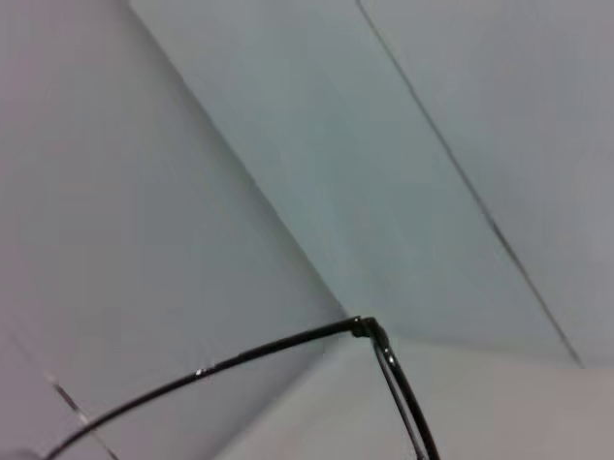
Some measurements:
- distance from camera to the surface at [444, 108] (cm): 48.5
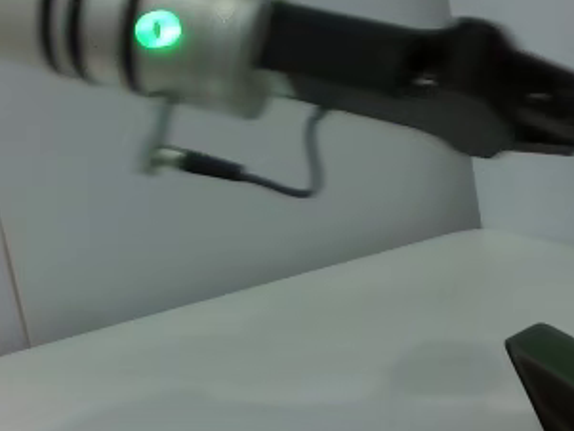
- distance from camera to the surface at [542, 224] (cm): 88.5
